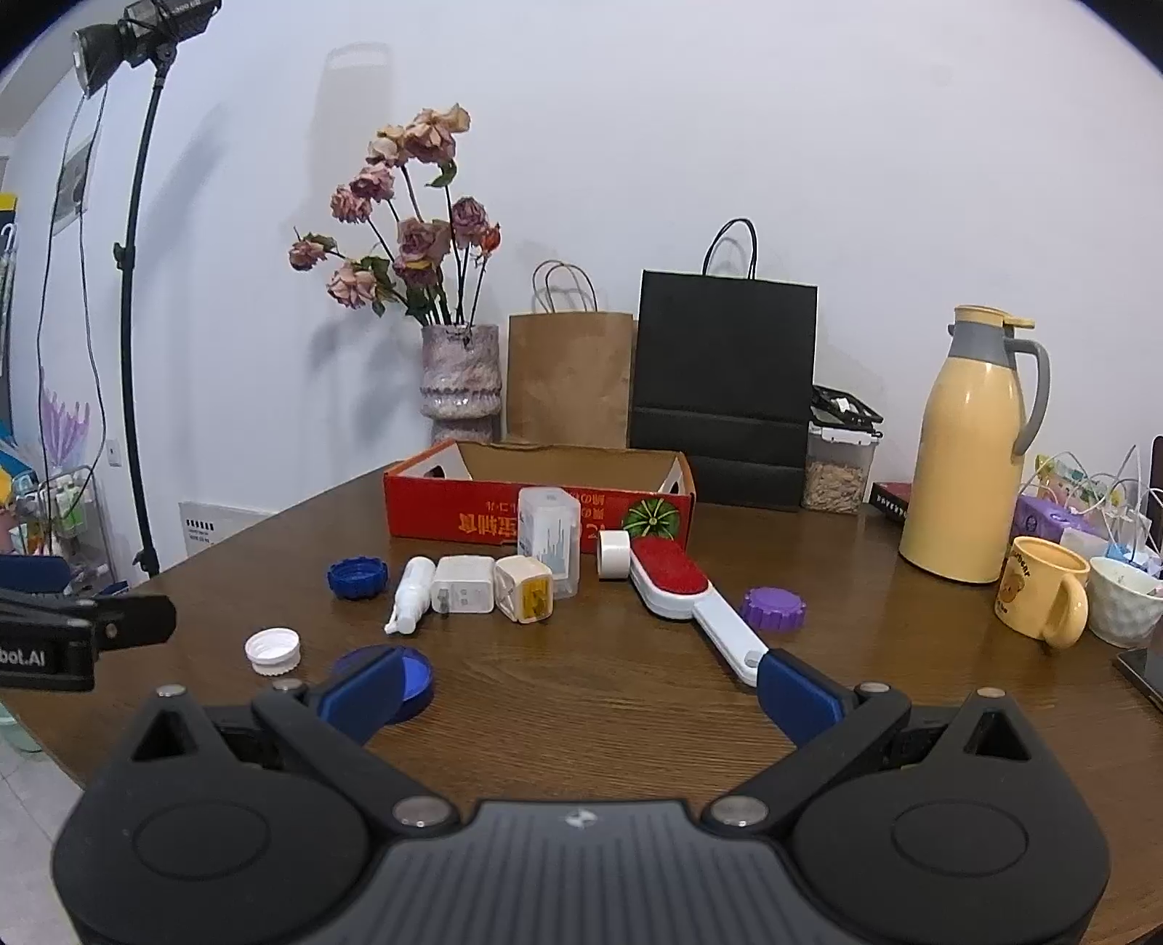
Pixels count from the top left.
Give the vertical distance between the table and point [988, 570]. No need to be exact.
2 cm
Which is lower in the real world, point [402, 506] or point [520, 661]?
Point [520, 661]
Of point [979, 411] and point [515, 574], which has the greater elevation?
Point [979, 411]
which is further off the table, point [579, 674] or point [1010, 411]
Point [1010, 411]
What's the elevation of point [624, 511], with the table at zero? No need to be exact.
5 cm
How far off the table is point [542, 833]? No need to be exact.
16 cm
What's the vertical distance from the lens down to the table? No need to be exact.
21 cm
